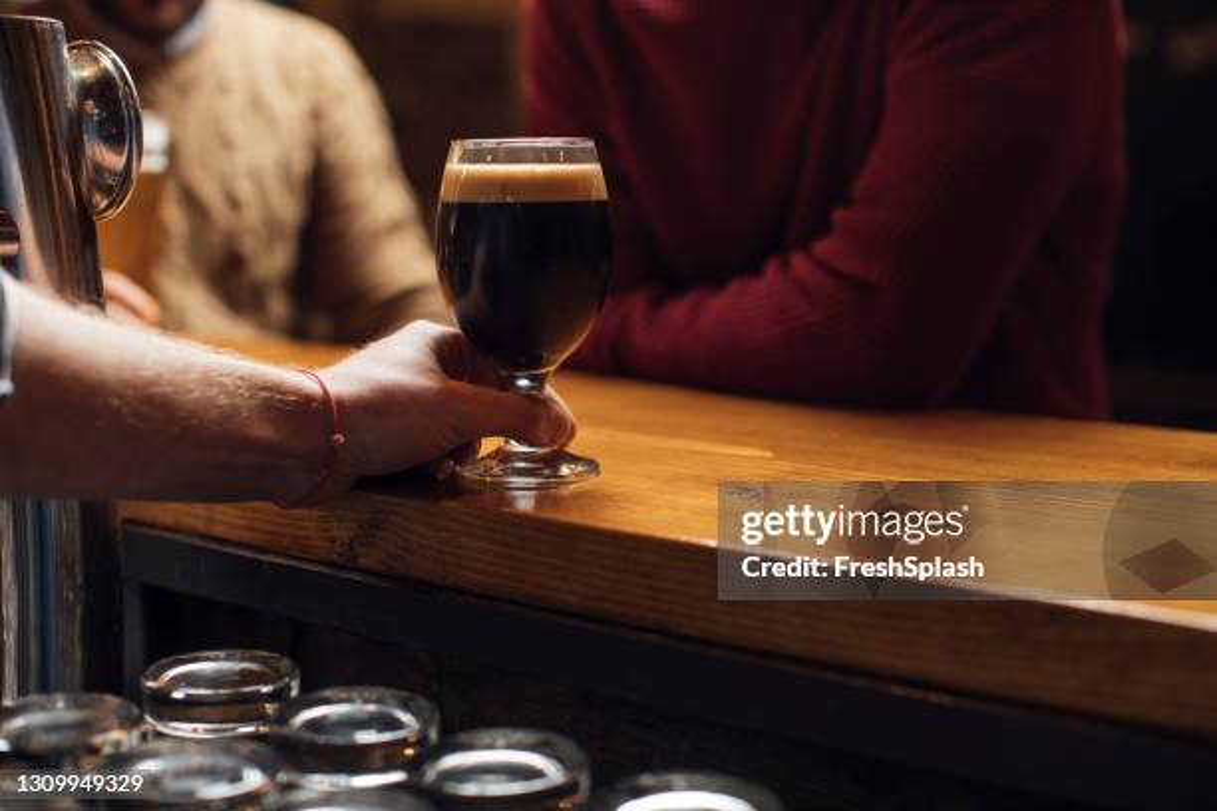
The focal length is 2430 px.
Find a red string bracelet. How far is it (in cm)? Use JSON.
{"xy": [331, 446], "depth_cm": 112.6}
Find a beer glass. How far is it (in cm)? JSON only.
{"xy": [523, 277], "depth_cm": 117.9}
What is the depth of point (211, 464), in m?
1.09
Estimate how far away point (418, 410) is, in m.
1.16
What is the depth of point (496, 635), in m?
1.10
